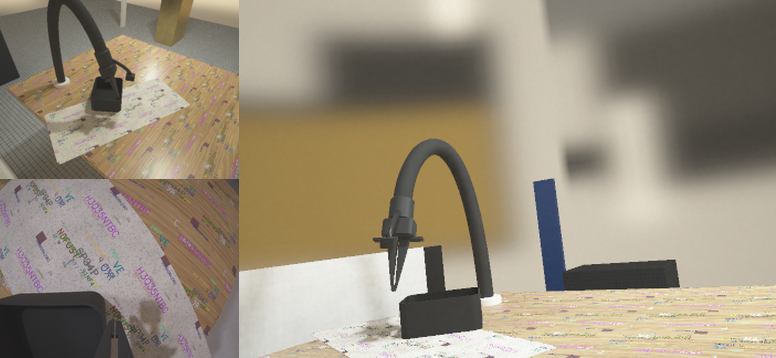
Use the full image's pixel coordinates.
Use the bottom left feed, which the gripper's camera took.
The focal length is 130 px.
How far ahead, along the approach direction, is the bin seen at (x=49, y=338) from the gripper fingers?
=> 60 millimetres
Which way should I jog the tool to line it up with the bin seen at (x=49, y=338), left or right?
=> Left
